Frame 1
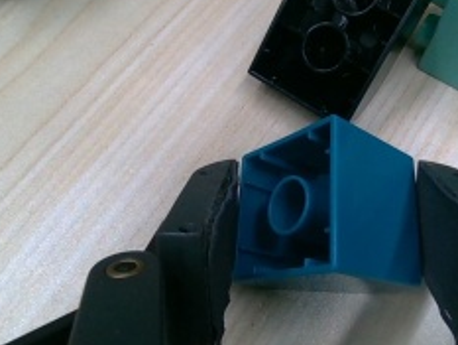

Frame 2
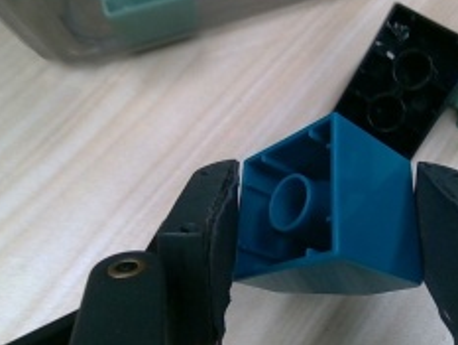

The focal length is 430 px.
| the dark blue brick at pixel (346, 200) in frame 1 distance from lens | 7.2 centimetres |
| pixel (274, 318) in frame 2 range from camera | 13.2 centimetres |
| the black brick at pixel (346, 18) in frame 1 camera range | 10.8 centimetres |
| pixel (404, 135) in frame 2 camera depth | 13.6 centimetres |
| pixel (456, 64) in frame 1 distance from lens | 11.0 centimetres |
